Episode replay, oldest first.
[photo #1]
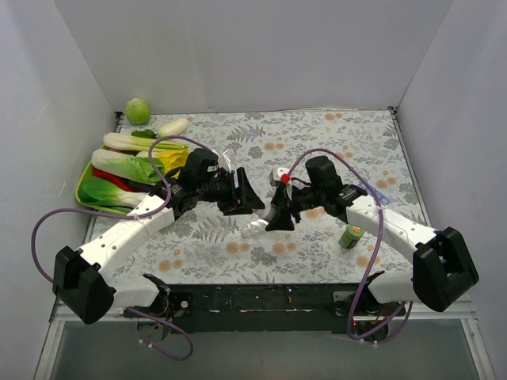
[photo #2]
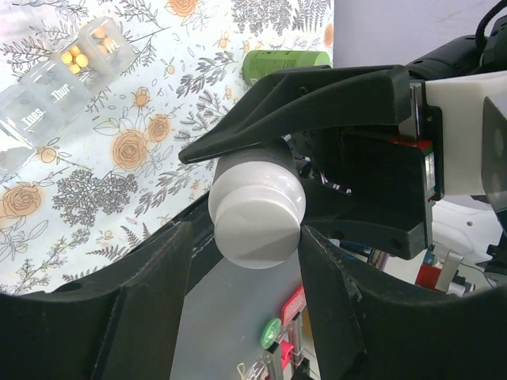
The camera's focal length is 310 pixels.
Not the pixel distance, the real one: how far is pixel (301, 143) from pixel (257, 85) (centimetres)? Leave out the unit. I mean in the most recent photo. 4.8
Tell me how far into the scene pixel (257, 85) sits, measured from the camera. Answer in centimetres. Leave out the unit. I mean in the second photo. 19.6
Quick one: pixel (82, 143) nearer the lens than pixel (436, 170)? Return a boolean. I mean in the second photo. False
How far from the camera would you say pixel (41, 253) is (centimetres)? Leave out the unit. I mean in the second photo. 27.5
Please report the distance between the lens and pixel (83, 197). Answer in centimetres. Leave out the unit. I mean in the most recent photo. 29.3
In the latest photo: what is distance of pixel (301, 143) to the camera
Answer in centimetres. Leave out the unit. 20.9
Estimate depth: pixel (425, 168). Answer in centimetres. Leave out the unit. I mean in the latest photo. 14.1
